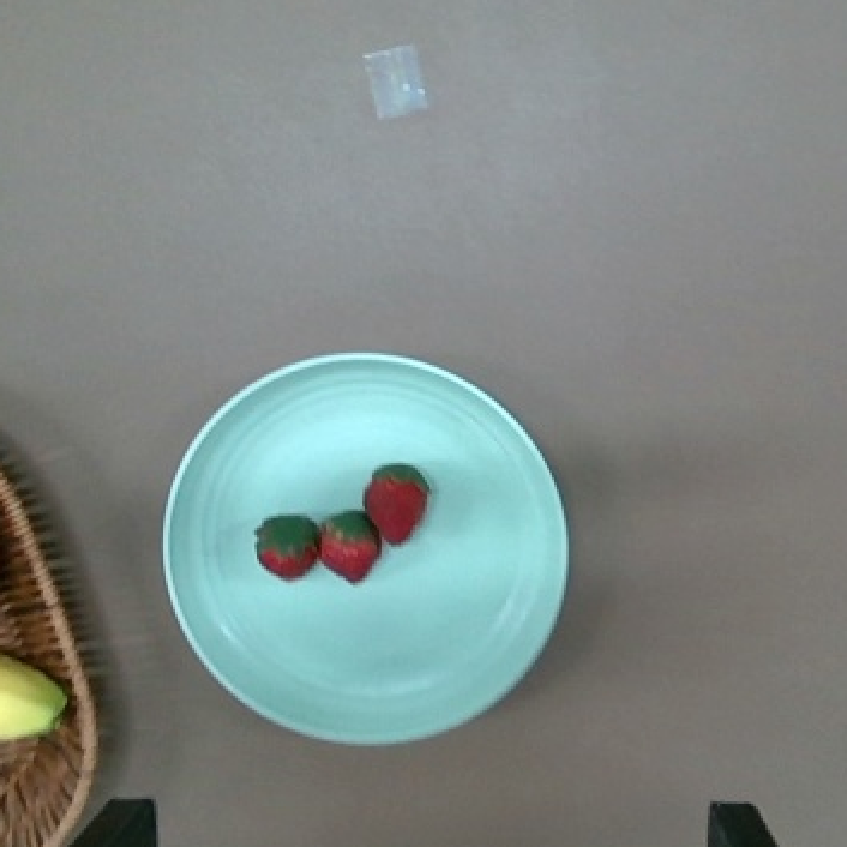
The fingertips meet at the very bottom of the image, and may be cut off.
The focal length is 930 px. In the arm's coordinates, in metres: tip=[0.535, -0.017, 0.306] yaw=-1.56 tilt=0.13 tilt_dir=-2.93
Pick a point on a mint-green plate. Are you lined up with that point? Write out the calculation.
Mint-green plate: pixel (387, 658)
Spot straight below the gripper: (456, 460)
Error right in the image ≈ -0.039 m
Error up in the image ≈ -0.105 m
Image right, in the arm's axes = (cos(yaw), sin(yaw)) = (cos(-1.56), sin(-1.56)) = (0.011, -1.000)
Image up, in the arm's axes = (-sin(yaw), cos(yaw)) = (1.000, 0.011)
Move = error right · image right + error up · image up = -0.039 · (0.011, -1.000) + (-0.105) · (1.000, 0.011) = (-0.105, 0.038) m
New position = tip + move = (0.535, -0.017) + (-0.105, 0.038) = (0.430, 0.021) m
Length of the move = √((-0.105)² + 0.038²) = 0.112 m
Lined up (within 0.02 m)? 0.112 ≥ 0.02, so no
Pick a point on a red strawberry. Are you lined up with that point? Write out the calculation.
Red strawberry: pixel (399, 490)
Spot straight below the gripper: (456, 460)
Error right in the image ≈ -0.027 m
Error up in the image ≈ -0.008 m
Image right, in the arm's axes = (cos(yaw), sin(yaw)) = (cos(-1.56), sin(-1.56)) = (0.011, -1.000)
Image up, in the arm's axes = (-sin(yaw), cos(yaw)) = (1.000, 0.011)
Move = error right · image right + error up · image up = -0.027 · (0.011, -1.000) + (-0.008) · (1.000, 0.011) = (-0.008, 0.027) m
New position = tip + move = (0.535, -0.017) + (-0.008, 0.027) = (0.527, 0.010) m
Length of the move = √((-0.008)² + 0.027²) = 0.028 m
Lined up (within 0.02 m)? 0.028 ≥ 0.02, so no
